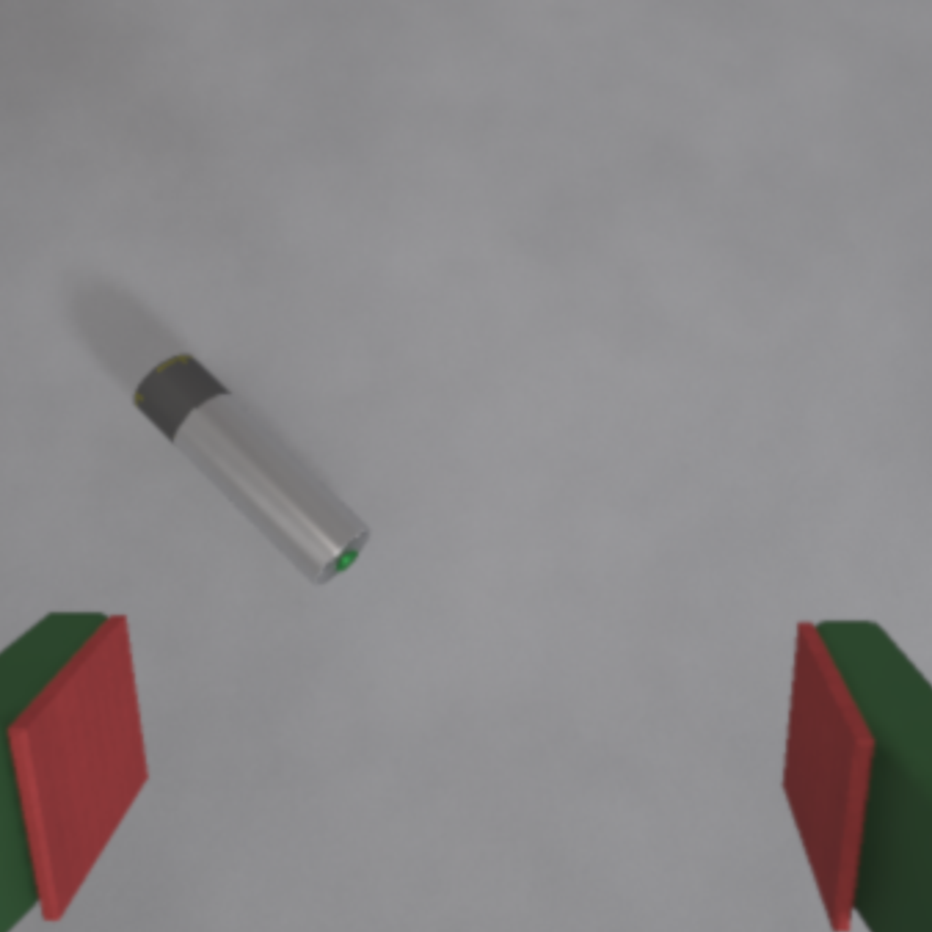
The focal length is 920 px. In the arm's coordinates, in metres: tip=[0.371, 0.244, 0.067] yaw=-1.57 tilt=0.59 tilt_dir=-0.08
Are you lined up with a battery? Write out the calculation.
Battery: at (252, 467)
Where the gripper would land: (475, 695)
Offset right in the picture ≈ -0.041 m
Offset up in the picture ≈ 0.039 m
Picture right, in the arm's axes = (cos(yaw), sin(yaw)) = (cos(-1.57), sin(-1.57)) = (0.001, -1.000)
Picture up, in the arm's axes = (-sin(yaw), cos(yaw)) = (1.000, 0.001)
Move = offset right × picture right + offset up × picture up = -0.041 × (0.001, -1.000) + 0.039 × (1.000, 0.001) = (0.039, 0.041) m
New position = tip + move = (0.371, 0.244) + (0.039, 0.041) = (0.410, 0.285) m
Length of the move = √(0.039² + 0.041²) = 0.057 m
Lined up (within 0.02 m)? 0.057 ≥ 0.02, so no
